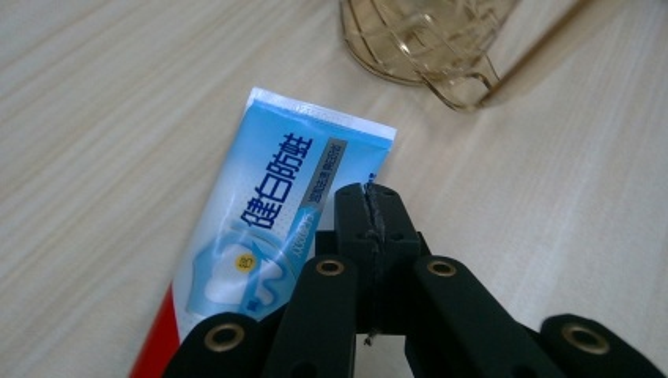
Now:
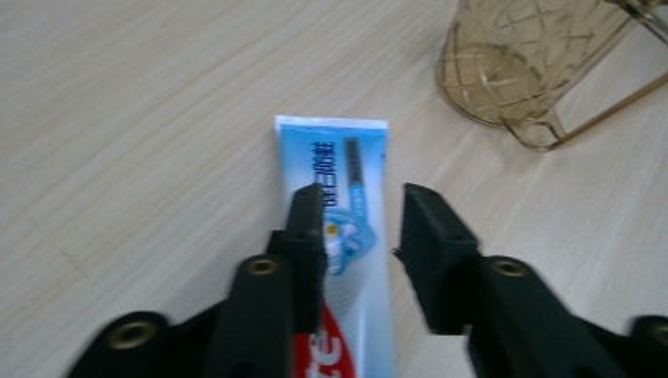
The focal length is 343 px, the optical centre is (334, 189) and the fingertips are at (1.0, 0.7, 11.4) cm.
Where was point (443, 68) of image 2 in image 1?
[342, 16]
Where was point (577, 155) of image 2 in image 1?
[521, 112]
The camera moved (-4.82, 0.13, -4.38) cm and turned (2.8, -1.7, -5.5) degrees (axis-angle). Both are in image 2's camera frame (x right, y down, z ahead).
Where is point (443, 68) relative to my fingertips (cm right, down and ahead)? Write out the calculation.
Same point in image 1: (342, 16)
Lens distortion: small
With the camera's turn undone = (342, 16) rotated by (-2.8, 1.7, 5.5) degrees = (367, 38)
Disparity in x = 367 - 443 = -76 px
Pixels from centre = 367 - 334 = 33 px
Depth = (focal length * move right - pixels from centre * move ahead) / disparity = (343 * (-4.82) - 33 * (-4.38)) / (-76) = (-1653.26 - (-144.54)) / (-76) = -1508.72 / (-76) = 19.9 cm
Right of the camera = (x - centre x) * depth / focal length = (443 - 334) * 19.9 / 343 = 6.3 cm
Down from the camera = (y - centre y) * depth / focal length = (68 - 189) * 19.9 / 343 = -7.0 cm
Offset = (right, down, depth) - fingertips = (6.3, -7.0, 19.9) - (1.0, 0.7, 11.4) = (5.3, -7.7, 8.5) cm
Between the fingers? no
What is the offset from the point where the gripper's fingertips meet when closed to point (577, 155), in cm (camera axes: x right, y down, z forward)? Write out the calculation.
Same point in image 1: (521, 112)
Lens distortion: small
With the camera's turn undone = (521, 112) rotated by (-2.8, 1.7, 5.5) degrees = (539, 147)
Disparity in x = 539 - 577 = -38 px
Pixels from centre = 539 - 334 = 205 px
Depth = (focal length * move right - pixels from centre * move ahead) / disparity = (343 * (-4.82) - 205 * (-4.38)) / (-38) = (-1653.26 - (-897.9)) / (-38) = -755.36 / (-38) = 19.9 cm
Right of the camera: about 14.3 cm
Down from the camera: about -2.0 cm
Offset = (right, down, depth) - fingertips = (14.3, -2.0, 19.9) - (1.0, 0.7, 11.4) = (13.3, -2.7, 8.5) cm
Between the fingers? no
